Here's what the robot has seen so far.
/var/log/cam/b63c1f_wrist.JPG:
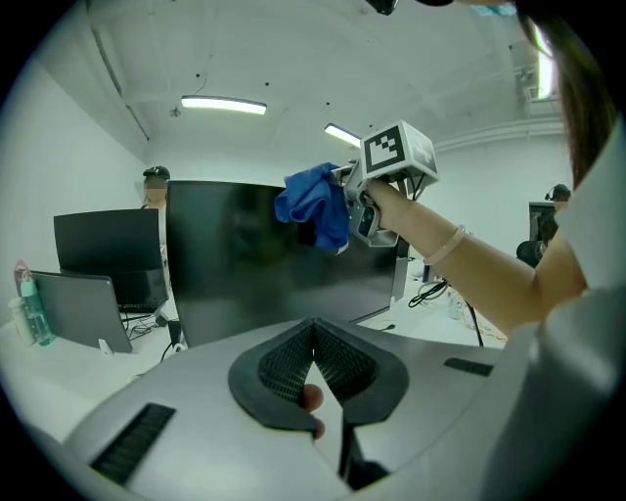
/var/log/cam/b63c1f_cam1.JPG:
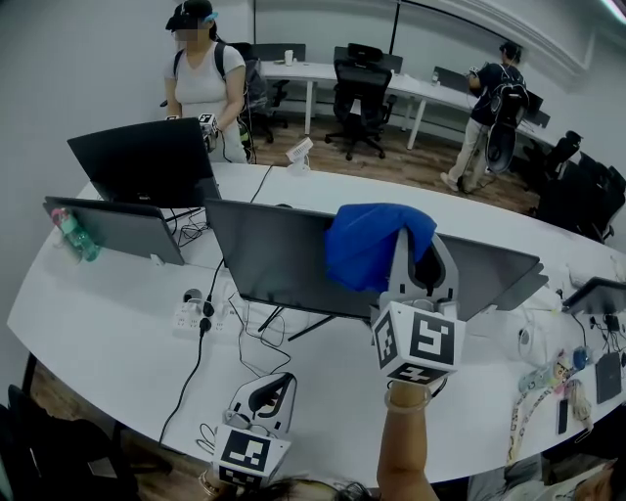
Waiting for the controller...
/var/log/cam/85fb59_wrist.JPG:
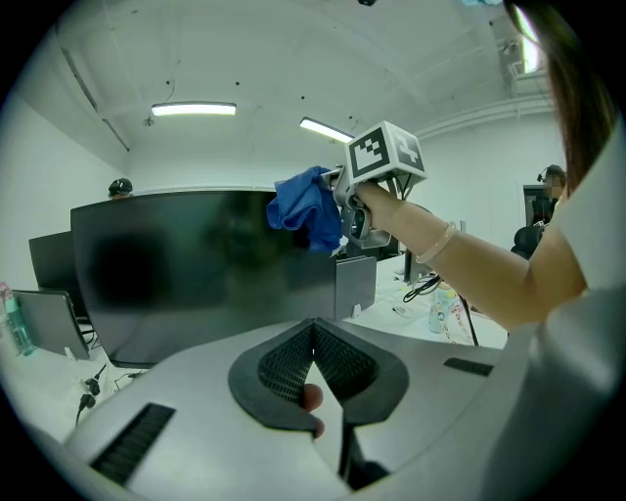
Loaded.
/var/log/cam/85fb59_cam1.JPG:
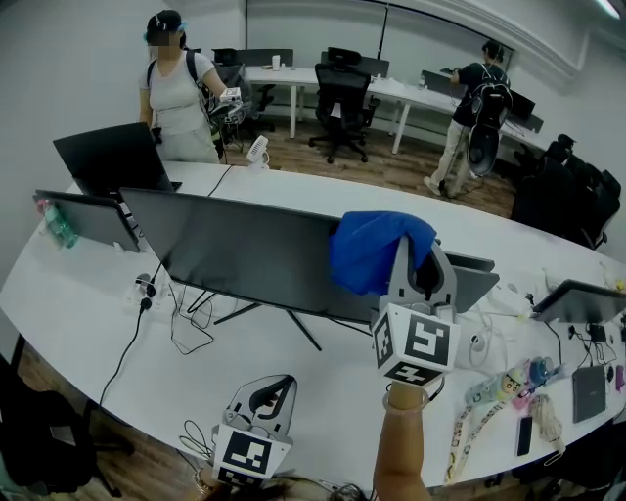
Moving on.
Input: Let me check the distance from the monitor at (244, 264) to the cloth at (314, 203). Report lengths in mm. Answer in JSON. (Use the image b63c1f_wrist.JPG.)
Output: {"value_mm": 166}
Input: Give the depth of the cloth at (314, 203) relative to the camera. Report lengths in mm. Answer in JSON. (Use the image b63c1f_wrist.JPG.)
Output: {"value_mm": 239}
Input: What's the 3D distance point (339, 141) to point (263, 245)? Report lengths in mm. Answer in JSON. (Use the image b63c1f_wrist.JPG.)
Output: {"value_mm": 3594}
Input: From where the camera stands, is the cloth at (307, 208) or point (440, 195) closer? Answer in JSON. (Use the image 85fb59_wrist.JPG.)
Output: {"value": "cloth at (307, 208)"}
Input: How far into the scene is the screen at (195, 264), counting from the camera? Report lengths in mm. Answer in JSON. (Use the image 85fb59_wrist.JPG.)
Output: {"value_mm": 220}
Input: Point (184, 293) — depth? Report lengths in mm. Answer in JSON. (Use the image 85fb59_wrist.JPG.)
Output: {"value_mm": 213}
